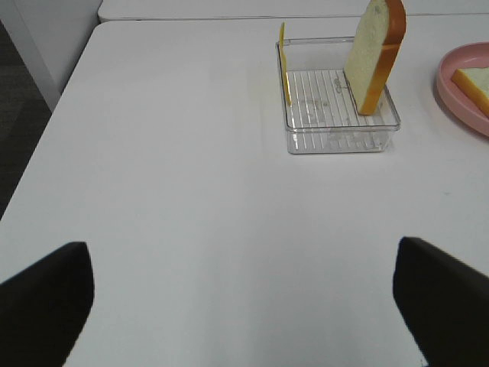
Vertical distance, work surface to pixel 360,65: 5 centimeters.
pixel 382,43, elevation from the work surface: 11 centimeters.
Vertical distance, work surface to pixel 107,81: 0 centimeters.
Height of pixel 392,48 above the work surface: 10 centimeters.
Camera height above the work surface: 35 centimeters.
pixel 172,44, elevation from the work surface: 0 centimeters.
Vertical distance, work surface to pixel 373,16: 11 centimeters.
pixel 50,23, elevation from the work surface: 7 centimeters.
